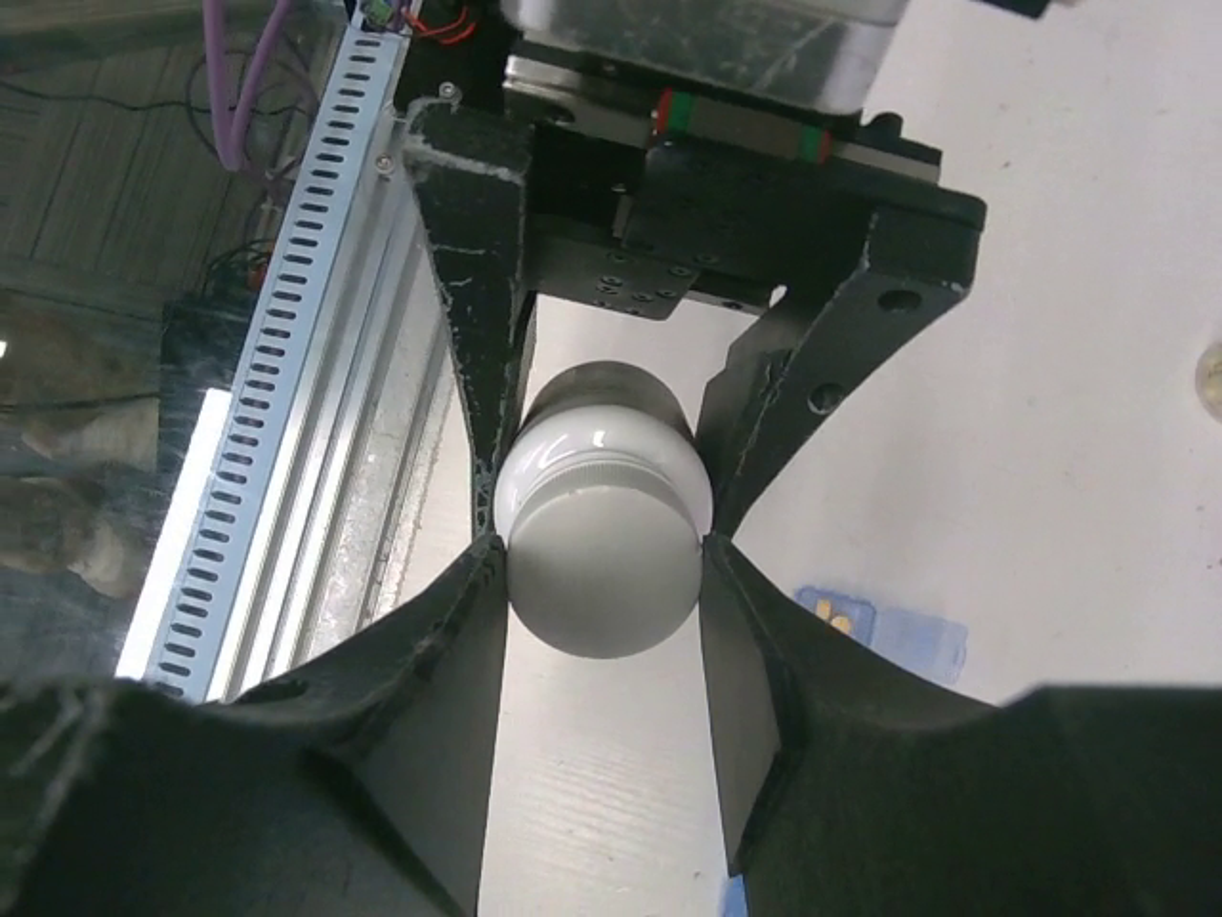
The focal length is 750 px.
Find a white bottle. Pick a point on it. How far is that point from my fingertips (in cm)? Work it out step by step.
Where the fingertips would meet: at (606, 552), depth: about 14.9 cm
White bottle: at (604, 495), depth: about 13.8 cm
Ahead = object depth - fingertip depth = 13.8 - 14.9 = -1.1 cm
Right of the fingertips: about 0.0 cm
Down from the fingertips: about -1.2 cm
Distance = sqrt(ahead^2 + right^2 + down^2) = sqrt((-1.1)^2 + 0.0^2 + (-1.2)^2) = 1.6 cm
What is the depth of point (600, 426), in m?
0.162
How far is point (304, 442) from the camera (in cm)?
41.5
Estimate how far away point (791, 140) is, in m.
0.125
